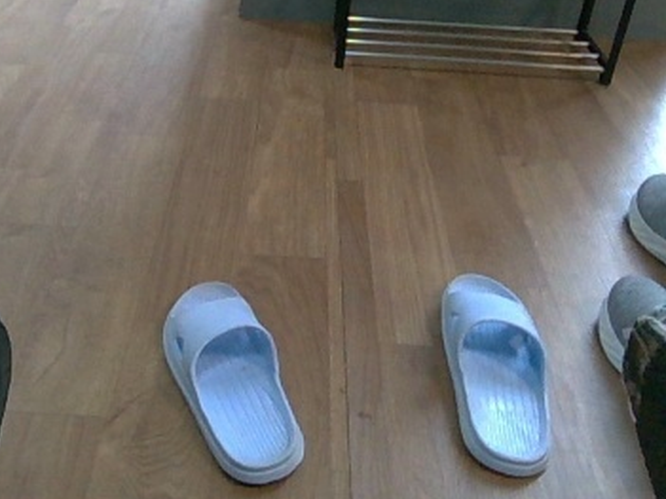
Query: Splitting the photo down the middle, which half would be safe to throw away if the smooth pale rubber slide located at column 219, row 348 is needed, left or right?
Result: right
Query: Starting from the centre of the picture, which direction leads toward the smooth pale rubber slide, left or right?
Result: left
